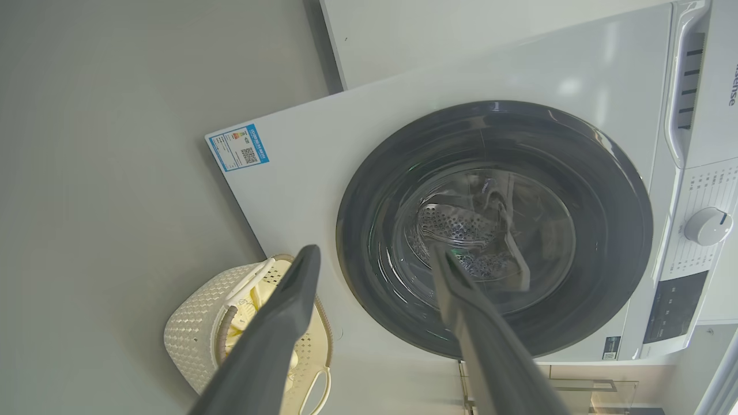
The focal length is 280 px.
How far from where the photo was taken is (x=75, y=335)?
32.0 cm

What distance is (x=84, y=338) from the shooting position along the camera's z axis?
12.88 inches

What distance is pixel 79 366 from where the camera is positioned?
0.319 meters

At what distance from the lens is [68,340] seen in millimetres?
313

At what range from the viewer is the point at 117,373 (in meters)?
0.355

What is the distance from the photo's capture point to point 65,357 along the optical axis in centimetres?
30.8

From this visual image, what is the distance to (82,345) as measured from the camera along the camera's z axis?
325mm

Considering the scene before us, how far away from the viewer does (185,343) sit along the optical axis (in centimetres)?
36.5

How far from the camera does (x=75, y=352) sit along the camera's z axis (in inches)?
12.52
